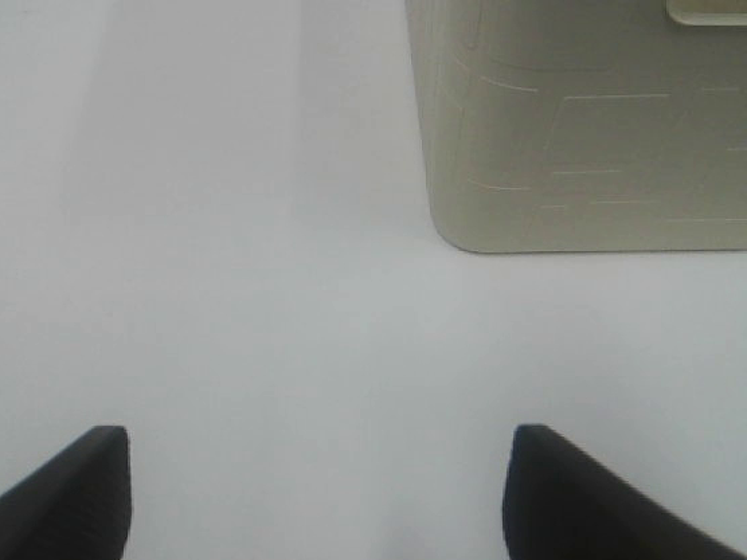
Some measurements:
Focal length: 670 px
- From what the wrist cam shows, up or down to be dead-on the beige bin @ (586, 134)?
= up
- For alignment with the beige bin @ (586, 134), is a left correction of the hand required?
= nope
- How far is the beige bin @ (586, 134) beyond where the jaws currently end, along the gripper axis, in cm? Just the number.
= 22.2
